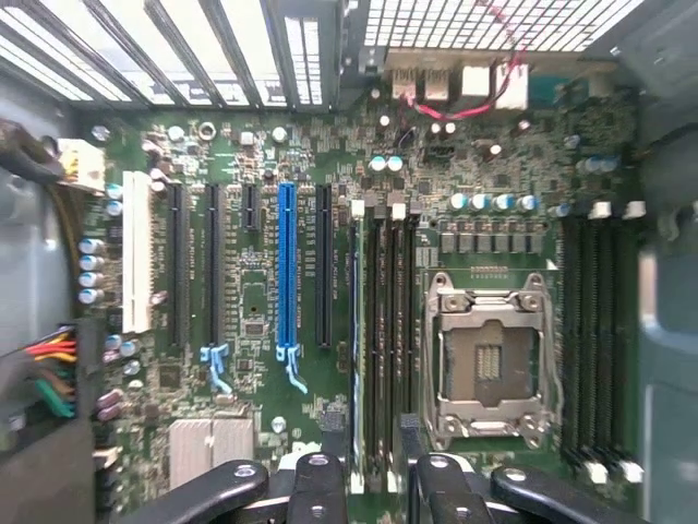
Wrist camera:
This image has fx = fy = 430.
[request] In this picture, how far from the camera is the shiny metal CPU socket near (484, 355) in inches? No need to be exact.
[reply] 10
[request] I'd like the distance from the camera to pixel (58, 173). Give it in inches. No need to be exact.
[reply] 8
[request] How much distance separates the camera from pixel (678, 210) in inches? No need to be exact.
[reply] 9
